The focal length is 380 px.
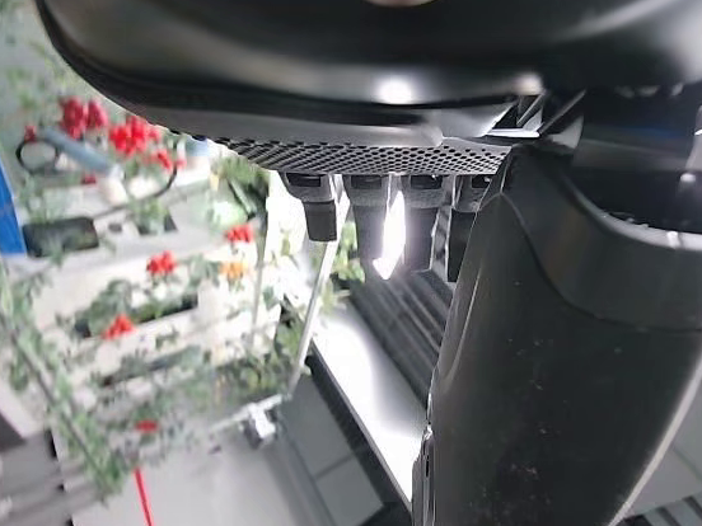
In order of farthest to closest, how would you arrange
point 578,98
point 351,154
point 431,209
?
point 431,209 > point 351,154 > point 578,98

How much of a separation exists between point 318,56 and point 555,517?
86 millimetres

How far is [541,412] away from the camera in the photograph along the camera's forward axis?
60 millimetres

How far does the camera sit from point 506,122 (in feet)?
0.22

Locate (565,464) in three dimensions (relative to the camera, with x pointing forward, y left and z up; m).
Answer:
(0.061, -0.037, -0.035)

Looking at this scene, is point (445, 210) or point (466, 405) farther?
point (445, 210)

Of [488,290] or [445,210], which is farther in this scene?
[445,210]

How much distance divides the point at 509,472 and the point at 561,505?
1.1cm

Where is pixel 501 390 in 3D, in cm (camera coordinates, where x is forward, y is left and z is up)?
(6.3, -2.6, -2.2)

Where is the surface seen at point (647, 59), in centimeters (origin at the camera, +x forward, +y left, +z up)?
(4.4, -3.5, 2.4)

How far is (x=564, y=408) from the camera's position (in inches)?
2.27

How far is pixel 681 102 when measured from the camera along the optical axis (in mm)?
49

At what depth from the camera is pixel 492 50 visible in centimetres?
4.6

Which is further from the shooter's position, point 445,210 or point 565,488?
point 445,210

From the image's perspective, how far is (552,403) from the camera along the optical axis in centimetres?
5.8

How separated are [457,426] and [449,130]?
5.4cm

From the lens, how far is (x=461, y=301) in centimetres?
7.1

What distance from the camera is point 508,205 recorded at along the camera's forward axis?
0.06 metres

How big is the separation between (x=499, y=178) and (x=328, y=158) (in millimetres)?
43

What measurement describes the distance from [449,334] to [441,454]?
2.7 cm

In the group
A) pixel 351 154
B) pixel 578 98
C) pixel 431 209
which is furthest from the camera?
pixel 431 209

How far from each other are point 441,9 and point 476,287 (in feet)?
0.13

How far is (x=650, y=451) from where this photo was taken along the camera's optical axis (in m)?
0.06
